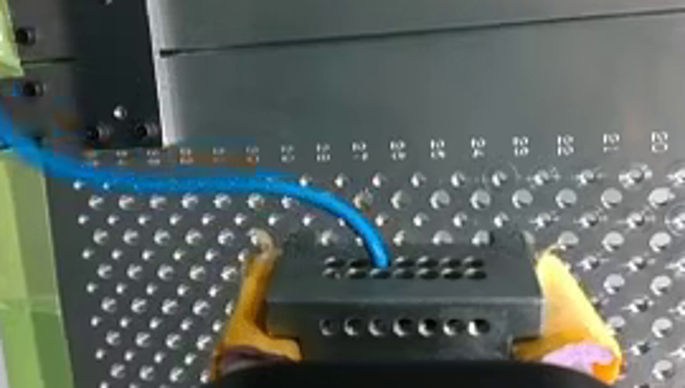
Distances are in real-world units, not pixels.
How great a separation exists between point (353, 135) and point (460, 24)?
0.075 m

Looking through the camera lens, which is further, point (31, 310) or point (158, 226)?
point (31, 310)

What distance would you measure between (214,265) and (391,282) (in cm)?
31.6

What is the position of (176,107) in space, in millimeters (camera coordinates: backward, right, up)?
(-412, -88, 46)

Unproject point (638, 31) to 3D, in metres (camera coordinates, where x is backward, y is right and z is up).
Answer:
(-0.320, 0.127, 0.070)

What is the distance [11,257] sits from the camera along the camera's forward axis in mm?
472

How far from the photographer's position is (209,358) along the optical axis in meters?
0.433

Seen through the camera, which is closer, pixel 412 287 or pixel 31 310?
pixel 412 287

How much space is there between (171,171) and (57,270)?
0.102 metres

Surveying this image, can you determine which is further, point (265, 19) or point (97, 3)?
point (97, 3)

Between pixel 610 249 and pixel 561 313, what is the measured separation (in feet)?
0.797

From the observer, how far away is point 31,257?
466 mm

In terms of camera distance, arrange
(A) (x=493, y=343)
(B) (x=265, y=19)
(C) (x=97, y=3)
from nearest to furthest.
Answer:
(A) (x=493, y=343) → (B) (x=265, y=19) → (C) (x=97, y=3)

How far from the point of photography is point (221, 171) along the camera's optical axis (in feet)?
1.343

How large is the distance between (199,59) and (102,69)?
57 millimetres

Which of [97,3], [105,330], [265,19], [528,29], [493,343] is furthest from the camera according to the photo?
[105,330]

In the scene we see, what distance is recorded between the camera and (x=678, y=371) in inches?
13.45

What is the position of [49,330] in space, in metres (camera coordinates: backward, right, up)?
(-0.472, -0.174, -0.082)

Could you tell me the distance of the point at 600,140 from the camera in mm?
335

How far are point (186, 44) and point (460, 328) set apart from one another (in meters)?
0.323

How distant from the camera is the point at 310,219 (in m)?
0.395

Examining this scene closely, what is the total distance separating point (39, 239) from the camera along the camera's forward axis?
46.2 cm

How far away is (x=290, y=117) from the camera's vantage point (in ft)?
1.274
